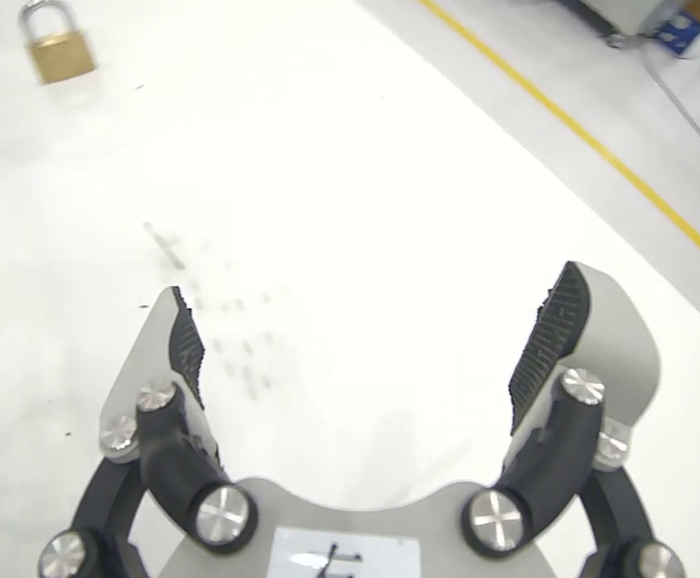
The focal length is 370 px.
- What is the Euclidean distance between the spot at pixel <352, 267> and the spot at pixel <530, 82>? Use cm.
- They're about 209 cm apart.
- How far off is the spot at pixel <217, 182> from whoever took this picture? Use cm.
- Looks like 27 cm.
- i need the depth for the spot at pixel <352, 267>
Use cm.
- It's roughly 27 cm from the lens.
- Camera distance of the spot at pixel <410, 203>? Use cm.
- Close to 31 cm.
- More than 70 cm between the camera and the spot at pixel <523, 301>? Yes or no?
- No
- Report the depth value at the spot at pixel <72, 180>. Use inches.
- Its depth is about 10 in.
